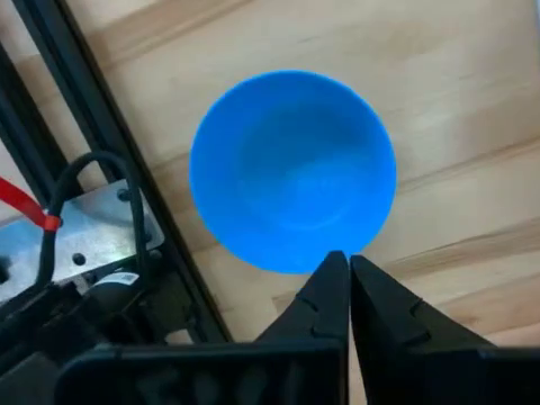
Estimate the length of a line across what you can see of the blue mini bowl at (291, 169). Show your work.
Actual size: about 12.2 cm
Edges: (197, 211), (386, 129)
Size in the image = sqrt((386 - 197)^2 + (211 - 129)^2) = 206 px
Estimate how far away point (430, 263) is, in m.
0.27
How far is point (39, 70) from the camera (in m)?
0.23
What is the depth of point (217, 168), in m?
0.23
